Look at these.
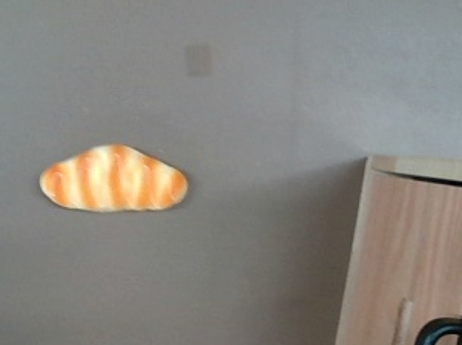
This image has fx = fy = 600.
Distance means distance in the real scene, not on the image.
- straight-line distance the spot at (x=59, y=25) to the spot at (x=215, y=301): 309 mm
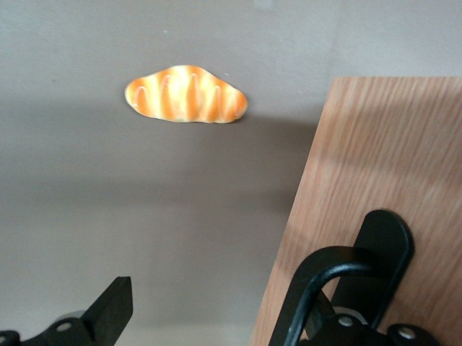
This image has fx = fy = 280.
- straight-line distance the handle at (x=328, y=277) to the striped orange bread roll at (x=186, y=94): 240 mm
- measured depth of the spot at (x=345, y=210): 154 mm
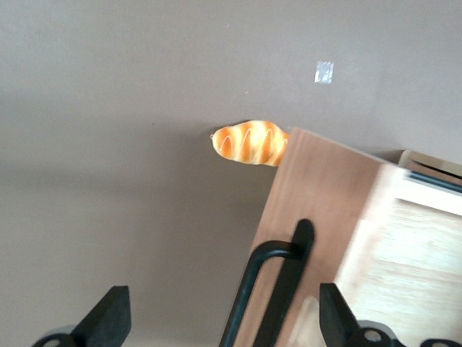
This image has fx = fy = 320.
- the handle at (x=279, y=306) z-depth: 223 mm
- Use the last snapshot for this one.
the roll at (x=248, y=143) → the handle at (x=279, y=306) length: 249 mm
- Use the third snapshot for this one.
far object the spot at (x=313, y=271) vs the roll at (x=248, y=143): the roll at (x=248, y=143)
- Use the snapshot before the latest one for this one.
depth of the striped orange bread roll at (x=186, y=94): 300 mm
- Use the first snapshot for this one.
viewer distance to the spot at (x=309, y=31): 597 mm
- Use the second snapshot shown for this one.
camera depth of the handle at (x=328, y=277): 122 mm
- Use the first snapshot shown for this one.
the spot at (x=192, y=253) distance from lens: 595 mm
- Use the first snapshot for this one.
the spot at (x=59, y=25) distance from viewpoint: 577 mm
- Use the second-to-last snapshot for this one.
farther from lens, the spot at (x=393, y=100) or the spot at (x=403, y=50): the spot at (x=403, y=50)
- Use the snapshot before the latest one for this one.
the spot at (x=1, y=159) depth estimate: 329 mm
